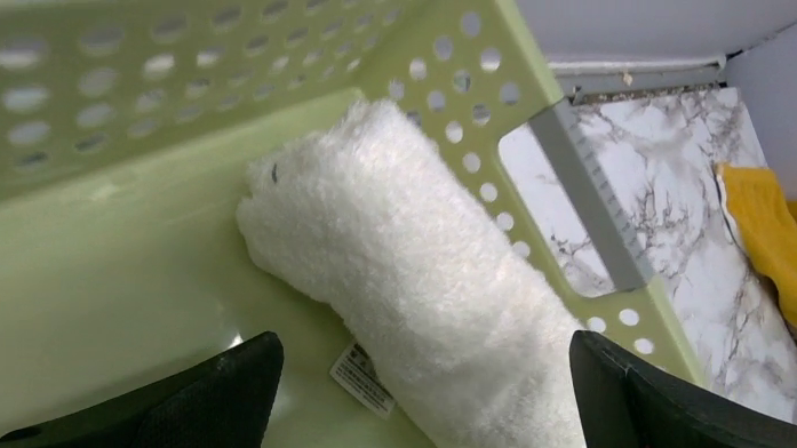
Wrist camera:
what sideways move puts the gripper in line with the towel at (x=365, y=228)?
Left by 0.6 inches
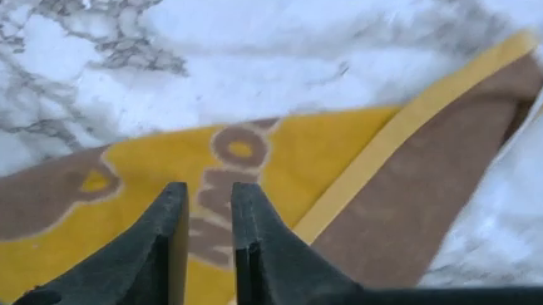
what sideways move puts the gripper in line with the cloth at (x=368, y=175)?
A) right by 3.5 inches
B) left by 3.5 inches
A) right by 3.5 inches
